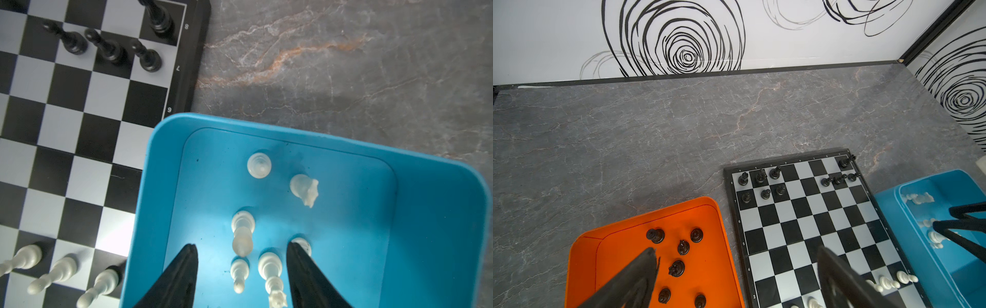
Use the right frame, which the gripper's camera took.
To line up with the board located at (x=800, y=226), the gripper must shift right.
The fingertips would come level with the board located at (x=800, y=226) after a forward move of 15.0 cm.
